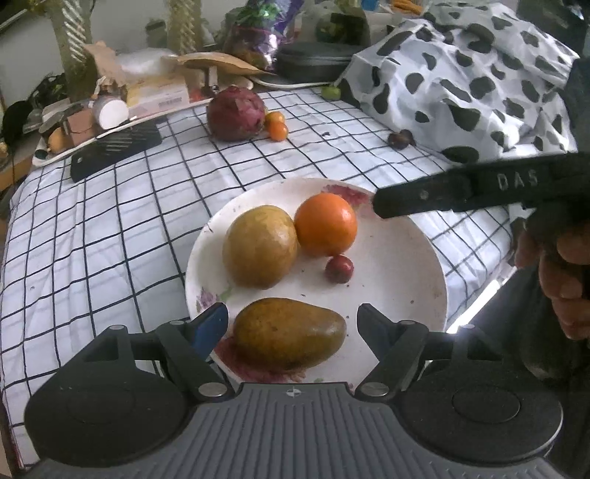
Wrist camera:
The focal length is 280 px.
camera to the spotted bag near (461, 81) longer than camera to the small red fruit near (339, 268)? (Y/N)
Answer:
Y.
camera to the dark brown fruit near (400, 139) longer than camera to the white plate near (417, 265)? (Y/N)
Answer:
Y.
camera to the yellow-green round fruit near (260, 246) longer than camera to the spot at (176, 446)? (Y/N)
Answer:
Y.
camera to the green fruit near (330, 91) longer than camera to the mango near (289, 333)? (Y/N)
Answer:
Y.
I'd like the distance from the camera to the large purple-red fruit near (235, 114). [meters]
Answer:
Roughly 0.301m.
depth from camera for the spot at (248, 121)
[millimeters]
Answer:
Roughly 313mm.
